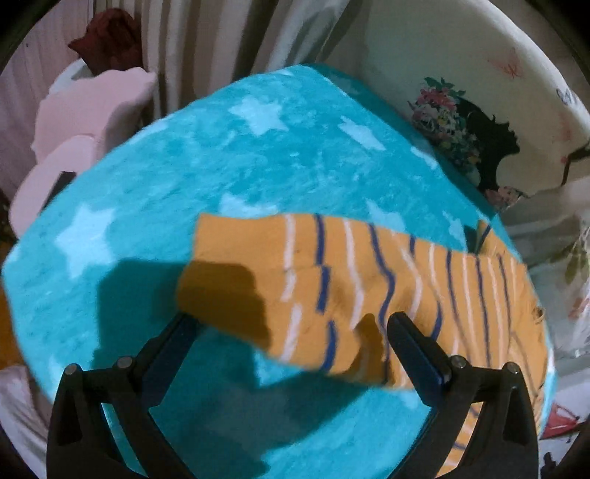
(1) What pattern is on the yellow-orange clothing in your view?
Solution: Dark blue and white stripes
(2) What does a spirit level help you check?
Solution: Whether a surface is level
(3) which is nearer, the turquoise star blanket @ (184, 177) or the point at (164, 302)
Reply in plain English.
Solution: The point at (164, 302) is closer.
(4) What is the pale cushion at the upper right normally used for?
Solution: Resting your head on
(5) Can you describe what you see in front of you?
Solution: A striped yellow-orange garment is spread on a blue surface with pale stars, with my black gripper fingers in front, a decorated pillow behind it and a pink chair off to the left.
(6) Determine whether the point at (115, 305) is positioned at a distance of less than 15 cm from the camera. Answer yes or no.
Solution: Yes
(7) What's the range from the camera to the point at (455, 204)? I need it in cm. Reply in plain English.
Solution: Depth: 22.4 cm.
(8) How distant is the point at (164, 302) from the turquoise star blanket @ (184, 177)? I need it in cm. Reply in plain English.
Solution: Straight line: 8.4 cm.
